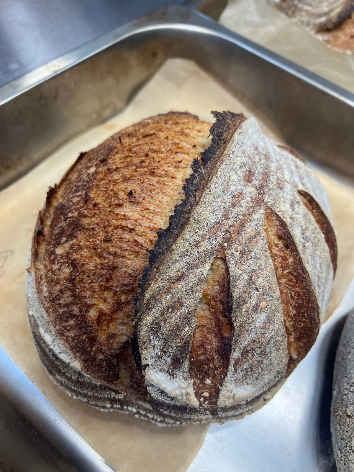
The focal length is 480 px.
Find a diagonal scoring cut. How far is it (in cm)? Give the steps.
Pixel: (292, 290)
Opposite edges: (270, 208), (304, 357)
Apparent span = sqrt((304 - 270)**2 + (357 - 208)**2) = 153 px
True span ~ 9.5 cm
Depth = focal length * true span / apparent span = 480 * 9.5 / 153 = 29.8 cm
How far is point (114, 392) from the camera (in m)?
0.295
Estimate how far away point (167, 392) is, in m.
0.282
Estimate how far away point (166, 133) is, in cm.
31.9
